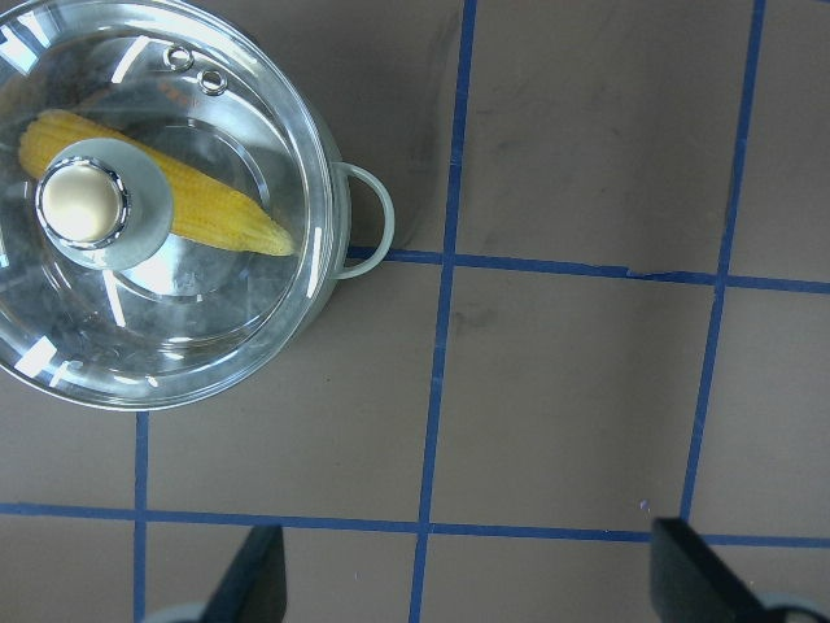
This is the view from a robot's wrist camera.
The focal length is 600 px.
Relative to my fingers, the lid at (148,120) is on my left.
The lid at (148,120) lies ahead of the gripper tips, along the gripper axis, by 28.2 centimeters.
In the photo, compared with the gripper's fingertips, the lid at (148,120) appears higher.
